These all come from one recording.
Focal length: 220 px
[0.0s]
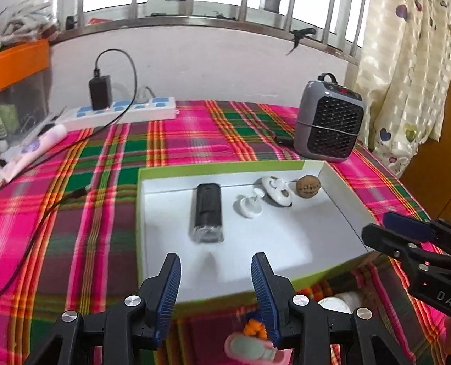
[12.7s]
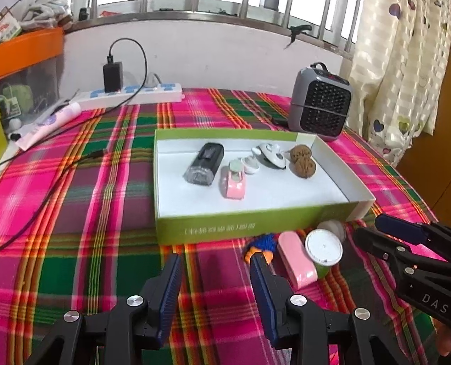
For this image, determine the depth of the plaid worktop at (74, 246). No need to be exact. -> 15 cm
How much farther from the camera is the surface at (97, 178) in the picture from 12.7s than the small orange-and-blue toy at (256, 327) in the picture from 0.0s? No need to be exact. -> 10 cm
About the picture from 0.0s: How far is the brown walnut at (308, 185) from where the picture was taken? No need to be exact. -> 25 cm
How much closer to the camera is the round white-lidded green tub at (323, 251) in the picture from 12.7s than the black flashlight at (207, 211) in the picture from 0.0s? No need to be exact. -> 4 cm
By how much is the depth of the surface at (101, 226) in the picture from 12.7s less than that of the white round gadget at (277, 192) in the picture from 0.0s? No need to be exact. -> 6 cm
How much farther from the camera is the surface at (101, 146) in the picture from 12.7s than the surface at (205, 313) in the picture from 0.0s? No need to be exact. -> 13 cm
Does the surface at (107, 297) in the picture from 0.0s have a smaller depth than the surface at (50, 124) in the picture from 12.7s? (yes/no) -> Yes
